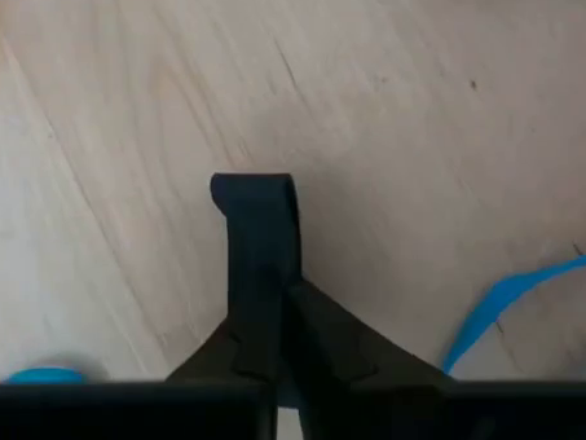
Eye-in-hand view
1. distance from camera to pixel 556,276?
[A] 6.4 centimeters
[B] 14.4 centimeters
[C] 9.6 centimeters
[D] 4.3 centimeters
[C] 9.6 centimeters
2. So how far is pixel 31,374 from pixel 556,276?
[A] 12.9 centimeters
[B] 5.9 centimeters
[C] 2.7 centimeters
[A] 12.9 centimeters
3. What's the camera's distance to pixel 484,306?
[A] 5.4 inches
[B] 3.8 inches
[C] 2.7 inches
[B] 3.8 inches
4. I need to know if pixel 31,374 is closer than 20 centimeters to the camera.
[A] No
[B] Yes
[B] Yes
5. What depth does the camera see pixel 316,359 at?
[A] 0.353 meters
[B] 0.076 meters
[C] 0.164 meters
[B] 0.076 meters
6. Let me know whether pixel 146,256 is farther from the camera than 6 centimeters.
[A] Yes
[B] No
[A] Yes
